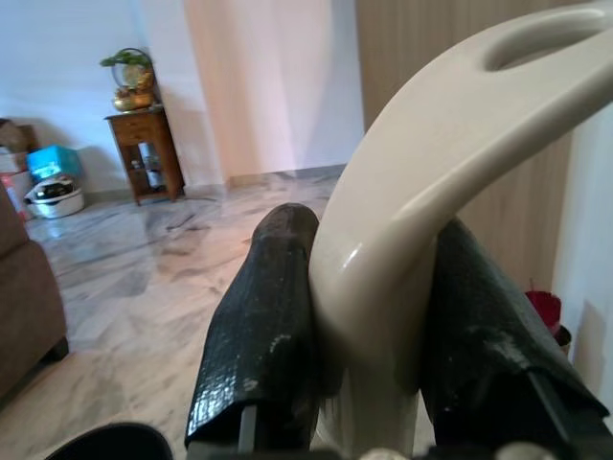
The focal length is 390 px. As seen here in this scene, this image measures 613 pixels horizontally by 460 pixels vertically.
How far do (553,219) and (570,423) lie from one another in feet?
3.205

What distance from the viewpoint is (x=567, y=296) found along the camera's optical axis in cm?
89.1

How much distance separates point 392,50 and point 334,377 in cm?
86.1

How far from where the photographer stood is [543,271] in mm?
951

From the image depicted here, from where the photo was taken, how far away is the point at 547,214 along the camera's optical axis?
2.928 ft

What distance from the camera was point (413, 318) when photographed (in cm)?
6.1

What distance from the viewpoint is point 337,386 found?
0.223 ft

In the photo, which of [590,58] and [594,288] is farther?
[594,288]

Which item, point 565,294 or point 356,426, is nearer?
point 356,426

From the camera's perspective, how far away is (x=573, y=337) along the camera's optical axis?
871 millimetres

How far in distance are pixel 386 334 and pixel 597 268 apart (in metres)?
0.925

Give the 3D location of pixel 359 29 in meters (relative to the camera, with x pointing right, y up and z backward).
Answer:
(0.109, 0.407, -0.805)

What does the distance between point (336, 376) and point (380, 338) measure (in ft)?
0.039

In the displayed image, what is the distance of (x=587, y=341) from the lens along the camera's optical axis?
0.821 metres

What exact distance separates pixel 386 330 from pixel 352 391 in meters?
0.016

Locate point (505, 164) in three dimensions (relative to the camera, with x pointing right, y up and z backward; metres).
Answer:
(0.037, 0.011, -0.073)

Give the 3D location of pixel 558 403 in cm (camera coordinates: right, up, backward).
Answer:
(4.7, -3.4, -7.2)

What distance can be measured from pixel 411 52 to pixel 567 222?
522 millimetres

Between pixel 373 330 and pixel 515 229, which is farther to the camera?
pixel 515 229

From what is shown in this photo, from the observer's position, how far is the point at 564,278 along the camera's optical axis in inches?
35.37

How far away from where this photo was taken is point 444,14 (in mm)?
778
